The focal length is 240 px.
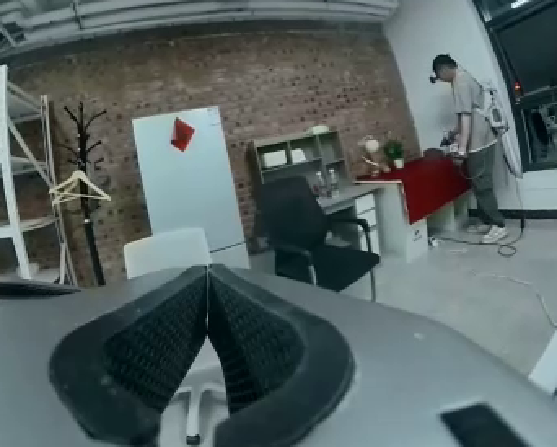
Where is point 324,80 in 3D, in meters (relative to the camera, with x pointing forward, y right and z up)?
(2.243, 0.532, 1.373)

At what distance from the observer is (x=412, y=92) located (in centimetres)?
269.2

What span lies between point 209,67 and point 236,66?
25.9cm

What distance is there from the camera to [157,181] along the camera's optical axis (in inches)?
47.04

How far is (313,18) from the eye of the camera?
2107 millimetres

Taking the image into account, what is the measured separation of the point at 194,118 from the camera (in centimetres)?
122.0

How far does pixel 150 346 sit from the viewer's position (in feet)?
0.257

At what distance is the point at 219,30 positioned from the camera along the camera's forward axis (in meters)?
1.713

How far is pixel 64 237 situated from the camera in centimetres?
142.2

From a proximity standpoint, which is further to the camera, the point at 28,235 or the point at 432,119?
the point at 432,119

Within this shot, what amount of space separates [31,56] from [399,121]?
3874 mm

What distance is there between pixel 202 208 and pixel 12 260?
1.699m

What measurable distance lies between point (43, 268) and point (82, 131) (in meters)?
1.191

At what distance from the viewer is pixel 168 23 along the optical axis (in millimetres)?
1484

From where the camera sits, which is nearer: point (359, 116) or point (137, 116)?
point (137, 116)

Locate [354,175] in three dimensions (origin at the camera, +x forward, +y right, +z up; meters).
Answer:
(2.511, 0.768, 0.452)

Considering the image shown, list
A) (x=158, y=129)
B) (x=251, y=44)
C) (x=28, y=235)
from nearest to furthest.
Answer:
(x=158, y=129) → (x=28, y=235) → (x=251, y=44)

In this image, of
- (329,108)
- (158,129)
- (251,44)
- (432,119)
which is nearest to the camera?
(158,129)

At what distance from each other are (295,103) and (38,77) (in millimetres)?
2331

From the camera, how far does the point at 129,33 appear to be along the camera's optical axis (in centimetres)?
138.1

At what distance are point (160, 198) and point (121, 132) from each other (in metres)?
0.844

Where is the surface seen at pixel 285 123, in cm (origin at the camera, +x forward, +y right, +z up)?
(211.7, 9.5, 87.9)

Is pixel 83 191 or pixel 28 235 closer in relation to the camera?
pixel 83 191
